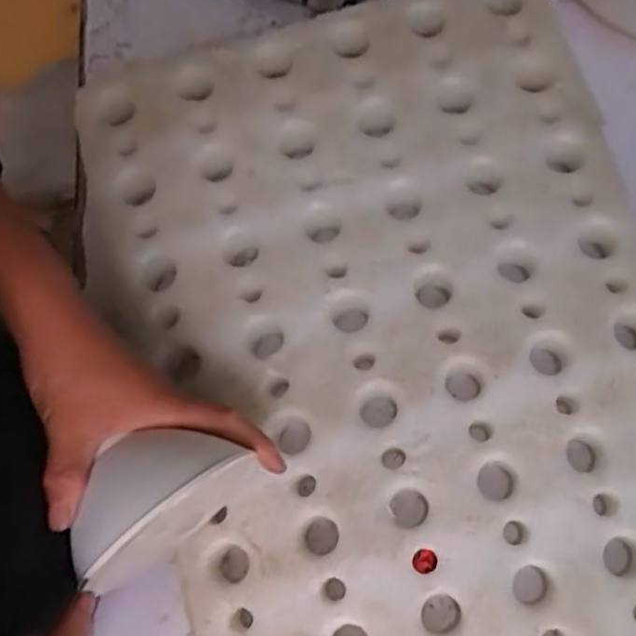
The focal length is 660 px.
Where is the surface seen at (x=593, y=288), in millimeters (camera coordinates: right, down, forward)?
(192, -19, 442)

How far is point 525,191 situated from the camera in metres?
0.48

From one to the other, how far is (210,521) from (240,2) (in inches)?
17.08

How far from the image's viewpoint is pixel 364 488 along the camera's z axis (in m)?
0.42

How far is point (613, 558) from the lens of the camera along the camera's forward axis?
0.41 meters

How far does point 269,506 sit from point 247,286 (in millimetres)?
155

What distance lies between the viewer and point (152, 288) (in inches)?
19.61

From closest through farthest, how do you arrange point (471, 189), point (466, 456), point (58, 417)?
point (58, 417)
point (466, 456)
point (471, 189)

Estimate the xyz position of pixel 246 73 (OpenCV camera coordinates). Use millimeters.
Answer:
(-49, -180, 545)

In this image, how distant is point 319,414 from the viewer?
1.443ft

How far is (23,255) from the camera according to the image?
371 mm

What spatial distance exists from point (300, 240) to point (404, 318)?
0.10m

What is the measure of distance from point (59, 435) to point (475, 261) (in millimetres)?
282

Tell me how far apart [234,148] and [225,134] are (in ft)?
0.04

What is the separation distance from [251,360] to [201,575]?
5.72 inches

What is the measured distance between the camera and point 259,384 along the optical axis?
0.46 meters

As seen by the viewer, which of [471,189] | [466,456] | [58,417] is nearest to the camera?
[58,417]

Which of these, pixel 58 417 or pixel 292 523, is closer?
pixel 58 417

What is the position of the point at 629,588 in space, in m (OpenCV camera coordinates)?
(0.194, 0.168, 0.370)

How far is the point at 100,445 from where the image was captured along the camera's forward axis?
0.37 m

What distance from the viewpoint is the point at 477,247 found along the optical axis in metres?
0.46

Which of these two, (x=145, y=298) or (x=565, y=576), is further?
(x=145, y=298)

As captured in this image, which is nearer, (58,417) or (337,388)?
(58,417)
